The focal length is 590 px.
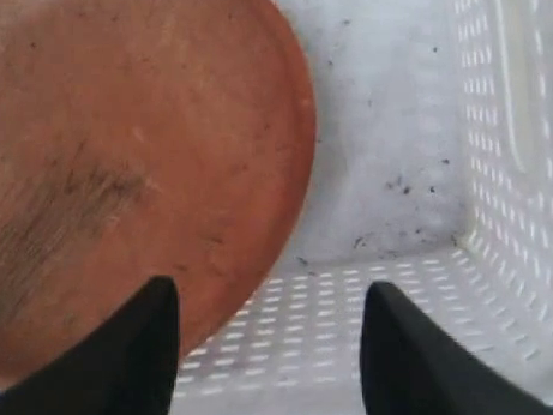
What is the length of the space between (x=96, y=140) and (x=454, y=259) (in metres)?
0.132

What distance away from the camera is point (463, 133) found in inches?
8.32

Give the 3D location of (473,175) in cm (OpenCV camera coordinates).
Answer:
(7.0, -1.1, 21.3)

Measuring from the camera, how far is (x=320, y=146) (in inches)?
8.60

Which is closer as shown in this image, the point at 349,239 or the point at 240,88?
the point at 240,88

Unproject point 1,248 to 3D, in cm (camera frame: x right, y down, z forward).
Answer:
(-8.7, 1.3, 18.6)

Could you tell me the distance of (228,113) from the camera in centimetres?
18.6

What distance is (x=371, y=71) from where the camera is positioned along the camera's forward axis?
211 millimetres

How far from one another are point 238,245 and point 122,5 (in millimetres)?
94

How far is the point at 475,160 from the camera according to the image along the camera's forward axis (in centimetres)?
21.0

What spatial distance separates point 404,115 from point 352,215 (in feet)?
0.135

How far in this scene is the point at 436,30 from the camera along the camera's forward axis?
0.206m

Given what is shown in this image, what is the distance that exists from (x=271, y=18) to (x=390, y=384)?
126 mm

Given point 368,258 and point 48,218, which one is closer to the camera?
point 48,218

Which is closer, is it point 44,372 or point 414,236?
point 44,372

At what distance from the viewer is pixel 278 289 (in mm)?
220

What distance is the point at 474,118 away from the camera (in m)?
0.208

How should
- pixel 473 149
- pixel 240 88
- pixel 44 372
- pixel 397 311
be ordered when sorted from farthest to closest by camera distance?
pixel 473 149 → pixel 240 88 → pixel 397 311 → pixel 44 372

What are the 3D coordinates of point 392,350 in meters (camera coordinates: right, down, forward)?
(0.019, 0.023, 0.099)

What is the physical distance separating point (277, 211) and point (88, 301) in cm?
6.3

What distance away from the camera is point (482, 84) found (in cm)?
20.0

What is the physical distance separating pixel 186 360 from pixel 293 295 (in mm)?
49

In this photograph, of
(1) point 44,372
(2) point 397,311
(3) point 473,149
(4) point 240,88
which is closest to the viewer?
(1) point 44,372
